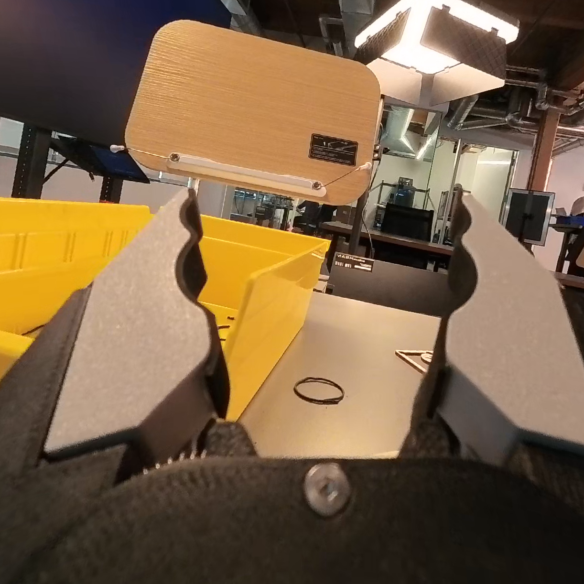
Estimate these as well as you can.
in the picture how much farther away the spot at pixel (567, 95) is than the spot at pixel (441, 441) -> 4.188 metres
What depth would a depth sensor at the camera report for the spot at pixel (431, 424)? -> 0.064 metres
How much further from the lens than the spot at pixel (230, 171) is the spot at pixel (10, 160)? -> 2.180 metres
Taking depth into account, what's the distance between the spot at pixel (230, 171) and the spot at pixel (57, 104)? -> 1.174 metres
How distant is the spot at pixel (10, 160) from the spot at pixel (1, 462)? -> 3.329 metres
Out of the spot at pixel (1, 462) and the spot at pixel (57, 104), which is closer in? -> the spot at pixel (1, 462)
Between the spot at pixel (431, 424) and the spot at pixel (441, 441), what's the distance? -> 0.003 metres
